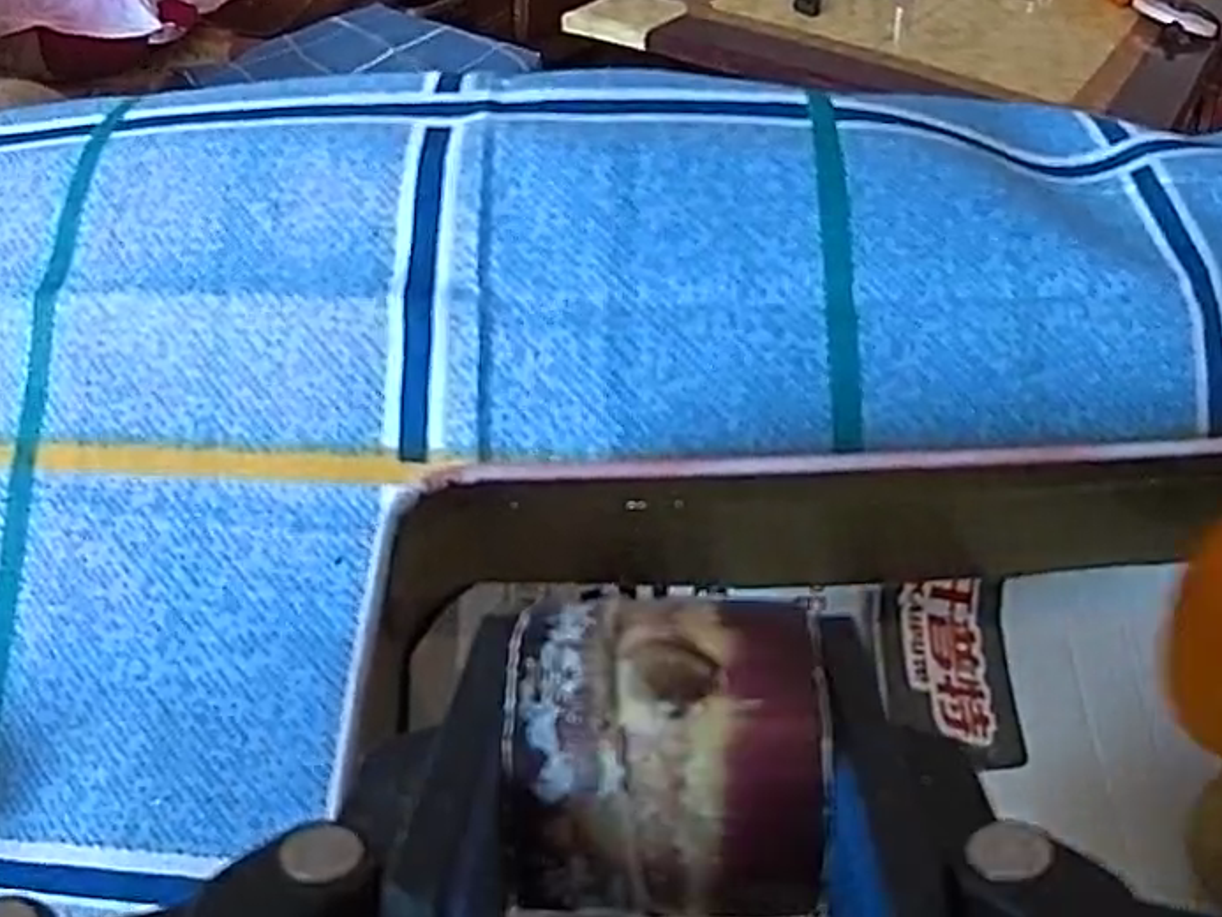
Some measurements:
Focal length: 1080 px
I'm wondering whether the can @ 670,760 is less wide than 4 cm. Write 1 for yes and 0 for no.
1
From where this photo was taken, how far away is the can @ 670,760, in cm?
9.1 cm
